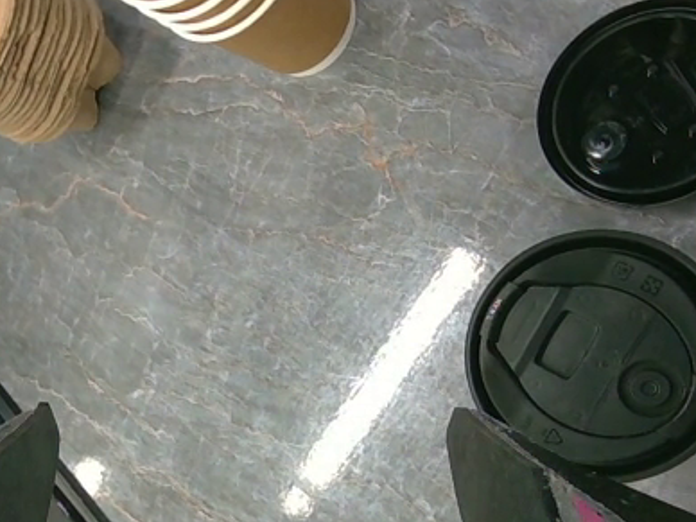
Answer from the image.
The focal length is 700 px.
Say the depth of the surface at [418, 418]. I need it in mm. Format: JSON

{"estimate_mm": 373}

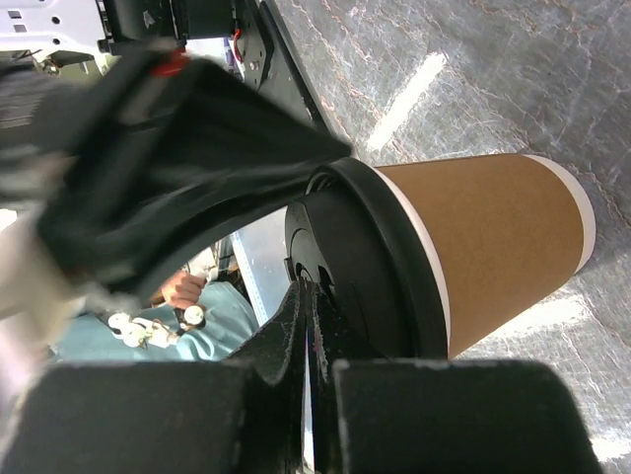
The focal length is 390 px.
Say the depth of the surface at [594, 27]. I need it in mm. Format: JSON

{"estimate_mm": 134}

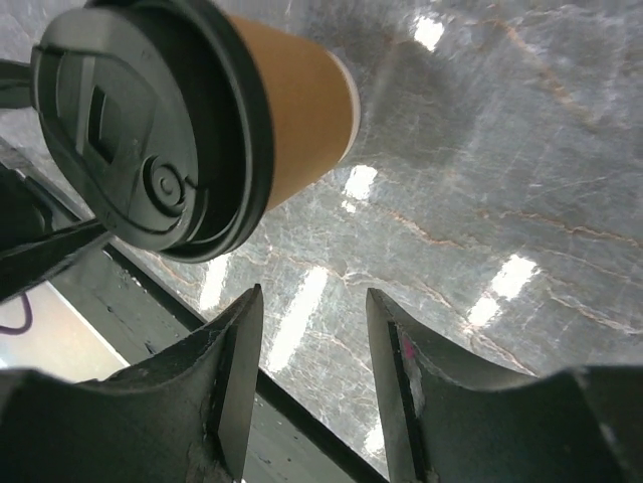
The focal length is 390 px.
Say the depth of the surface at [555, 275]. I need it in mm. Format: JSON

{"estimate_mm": 162}

